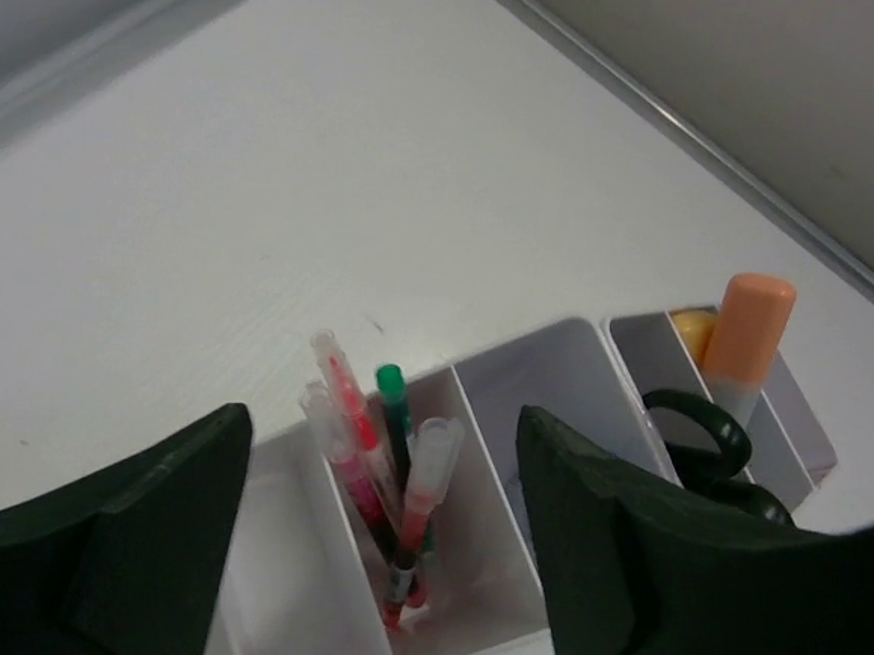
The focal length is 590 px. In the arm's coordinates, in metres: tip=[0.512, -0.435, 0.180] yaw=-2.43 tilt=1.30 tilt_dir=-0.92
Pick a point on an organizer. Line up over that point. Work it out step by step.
Organizer: at (301, 631)
Where the gripper would land: (348, 471)
Error right in the picture ≈ -0.009 m
Error up in the picture ≈ -0.055 m
Picture right, in the arm's axes = (cos(yaw), sin(yaw)) = (cos(-2.43), sin(-2.43)) = (-0.757, -0.653)
Picture up, in the arm's axes = (-sin(yaw), cos(yaw)) = (0.653, -0.757)
Move = error right * picture right + error up * picture up = -0.009 * (-0.757, -0.653) + (-0.055) * (0.653, -0.757) = (-0.029, 0.048) m
Target = tip + move = (0.512, -0.435) + (-0.029, 0.048) = (0.483, -0.387) m
Length of the move = sqrt((-0.029)^2 + 0.048^2) = 0.056 m
Lined up already (within 0.02 m)? 0.056 >= 0.02, so no
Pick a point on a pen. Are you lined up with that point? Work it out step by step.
Pen: at (334, 441)
Where the gripper would land: (348, 471)
Error right in the picture ≈ -0.006 m
Error up in the picture ≈ 0.008 m
Picture right, in the arm's axes = (cos(yaw), sin(yaw)) = (cos(-2.43), sin(-2.43)) = (-0.757, -0.653)
Picture up, in the arm's axes = (-sin(yaw), cos(yaw)) = (0.653, -0.757)
Move = error right * picture right + error up * picture up = -0.006 * (-0.757, -0.653) + 0.008 * (0.653, -0.757) = (0.010, -0.002) m
Target = tip + move = (0.512, -0.435) + (0.010, -0.002) = (0.522, -0.437) m
Length of the move = sqrt(0.010^2 + (-0.002)^2) = 0.010 m
Lined up (within 0.02 m)? 0.010 < 0.02, so yes
